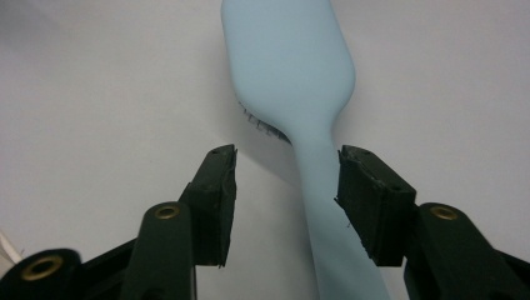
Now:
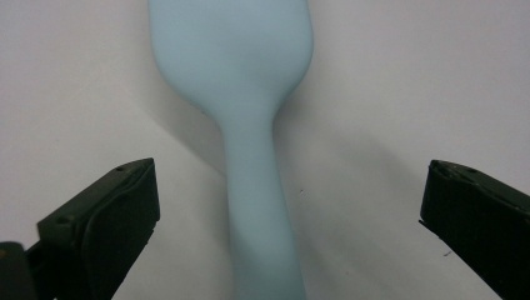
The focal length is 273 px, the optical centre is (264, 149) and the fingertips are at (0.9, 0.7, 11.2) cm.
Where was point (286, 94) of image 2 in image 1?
[338, 108]
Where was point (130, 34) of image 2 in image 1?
[204, 79]
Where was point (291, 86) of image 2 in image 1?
[342, 103]
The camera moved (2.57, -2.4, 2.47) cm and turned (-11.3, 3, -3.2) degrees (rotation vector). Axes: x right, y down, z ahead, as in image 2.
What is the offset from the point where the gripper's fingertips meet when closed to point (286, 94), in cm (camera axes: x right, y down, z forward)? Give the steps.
In image 1: (338, 108)
Lens distortion: small
Corrected for the turn = (338, 108) rotated by (11.3, -3, 3.2) degrees = (330, 56)
Disparity in x = 330 - 286 = 44 px
Pixels from centre = 330 - 264 = 66 px
Depth = (focal length * move right - pixels from centre * move ahead) / disparity = (273 * 2.57 - 66 * 2.47) / 44 = (701.61 - 163.02) / 44 = 538.59 / 44 = 12.2 cm
Right of the camera = (x - centre x) * depth / focal length = (286 - 264) * 12.2 / 273 = 1.0 cm
Down from the camera = (y - centre y) * depth / focal length = (94 - 149) * 12.2 / 273 = -2.5 cm
Offset = (right, down, depth) - fingertips = (1.0, -2.5, 12.2) - (0.9, 0.7, 11.2) = (0.1, -3.2, 1.0) cm
Between the fingers? no
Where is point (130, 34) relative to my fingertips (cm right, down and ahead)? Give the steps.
In image 1: (204, 79)
Lens distortion: small
Corrected for the turn = (204, 79) rotated by (11.3, -3, 3.2) degrees = (190, 12)
Disparity in x = 190 - 130 = 60 px
Pixels from centre = 190 - 264 = -74 px
Depth = (focal length * move right - pixels from centre * move ahead) / disparity = (273 * 2.57 - (-74) * 2.47) / 60 = (701.61 - (-182.78)) / 60 = 884.39 / 60 = 14.7 cm
Right of the camera = (x - centre x) * depth / focal length = (130 - 264) * 14.7 / 273 = -7.2 cm
Down from the camera = (y - centre y) * depth / focal length = (34 - 149) * 14.7 / 273 = -6.2 cm
Offset = (right, down, depth) - fingertips = (-7.2, -6.2, 14.7) - (0.9, 0.7, 11.2) = (-8.1, -6.9, 3.5) cm
Between the fingers? no
